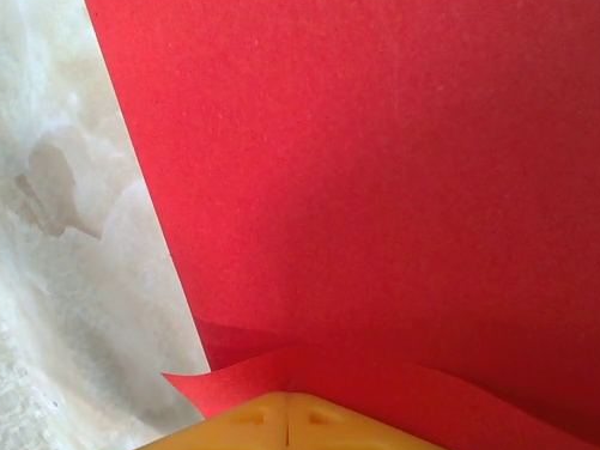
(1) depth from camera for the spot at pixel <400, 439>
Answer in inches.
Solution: 2.8 in
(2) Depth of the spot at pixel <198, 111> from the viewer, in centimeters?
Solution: 7.9 cm
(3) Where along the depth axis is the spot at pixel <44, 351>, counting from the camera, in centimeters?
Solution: 18.6 cm
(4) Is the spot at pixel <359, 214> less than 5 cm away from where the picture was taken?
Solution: no
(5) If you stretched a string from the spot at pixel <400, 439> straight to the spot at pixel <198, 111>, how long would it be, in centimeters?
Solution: 6.1 cm
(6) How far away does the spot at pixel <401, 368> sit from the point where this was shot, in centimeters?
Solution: 7.0 cm
